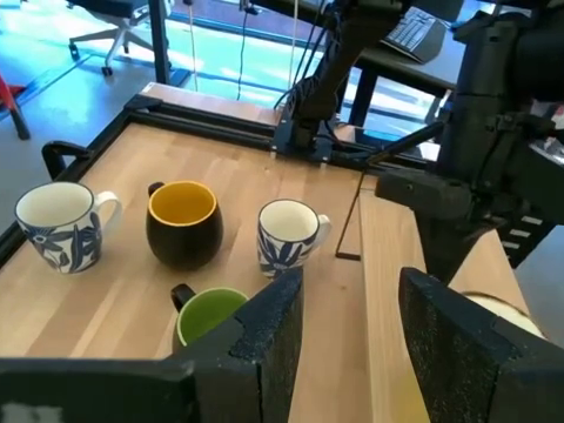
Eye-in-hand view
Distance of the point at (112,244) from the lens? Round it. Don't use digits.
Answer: twenty-four inches
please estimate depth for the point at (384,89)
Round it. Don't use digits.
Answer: one hundred ten inches
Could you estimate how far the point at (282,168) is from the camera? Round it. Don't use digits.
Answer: thirty-one inches
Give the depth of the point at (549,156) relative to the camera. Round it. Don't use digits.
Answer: ten inches
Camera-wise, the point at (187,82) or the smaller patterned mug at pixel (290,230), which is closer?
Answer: the smaller patterned mug at pixel (290,230)
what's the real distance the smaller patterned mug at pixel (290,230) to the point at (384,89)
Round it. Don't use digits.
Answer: one hundred one inches
